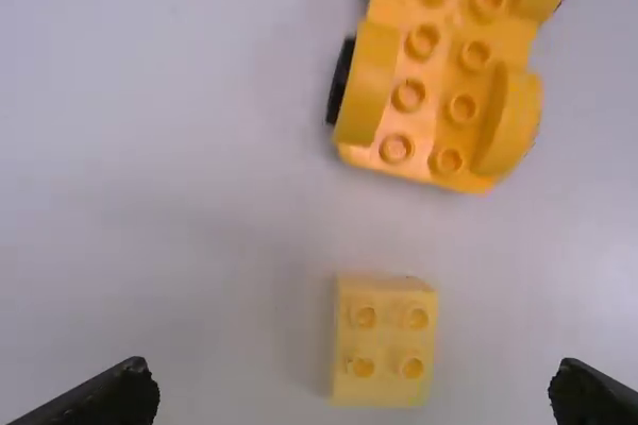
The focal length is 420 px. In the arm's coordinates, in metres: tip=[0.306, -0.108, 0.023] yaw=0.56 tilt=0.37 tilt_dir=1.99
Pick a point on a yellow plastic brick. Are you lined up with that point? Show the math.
Yellow plastic brick: pixel (386, 315)
Going straight down, the gripper lands at: (344, 331)
Gap right in the picture ≈ 0.013 m
Gap up in the picture ≈ 0.005 m
Picture right, in the arm's axes = (cos(yaw), sin(yaw)) = (cos(0.56), sin(0.56)) = (0.847, 0.531)
Picture up, in the arm's axes = (-sin(yaw), cos(yaw)) = (-0.531, 0.847)
Move = gap right × picture right + gap up × picture up = 0.013 × (0.847, 0.531) + 0.005 × (-0.531, 0.847) = (0.008, 0.011) m
Goal = tip + move = (0.306, -0.108) + (0.008, 0.011) = (0.314, -0.097) m
Distance to move = √(0.008² + 0.011²) = 0.014 m
Lined up (within 0.02 m)? 0.014 < 0.02, so yes
